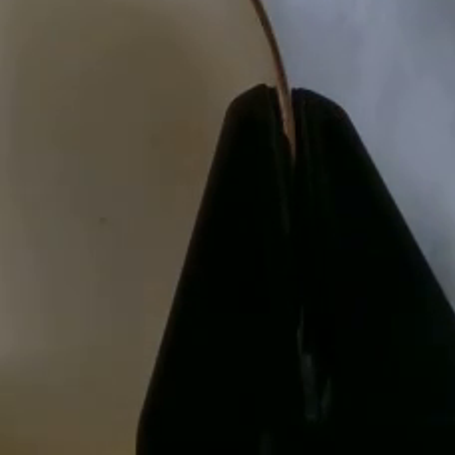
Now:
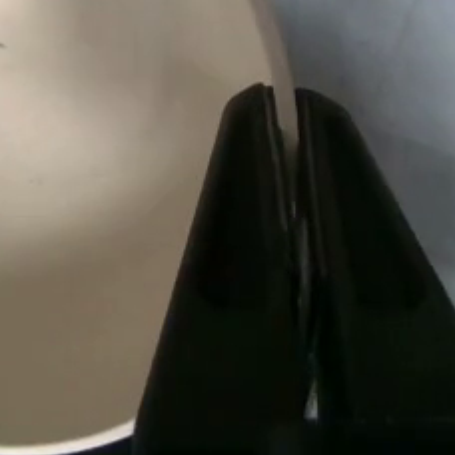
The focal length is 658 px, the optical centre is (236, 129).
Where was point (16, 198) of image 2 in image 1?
out of view
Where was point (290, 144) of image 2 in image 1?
on the gripper
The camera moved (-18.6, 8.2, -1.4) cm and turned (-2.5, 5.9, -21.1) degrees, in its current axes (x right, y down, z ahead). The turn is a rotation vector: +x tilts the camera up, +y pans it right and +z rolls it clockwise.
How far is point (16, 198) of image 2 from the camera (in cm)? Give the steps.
In image 1: out of view, so can't triangulate
Depth by eye ≈ 17.0 cm
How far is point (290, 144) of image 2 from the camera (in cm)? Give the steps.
In image 1: it moves with the camera, so can't triangulate
Depth by eye ≈ 10.7 cm
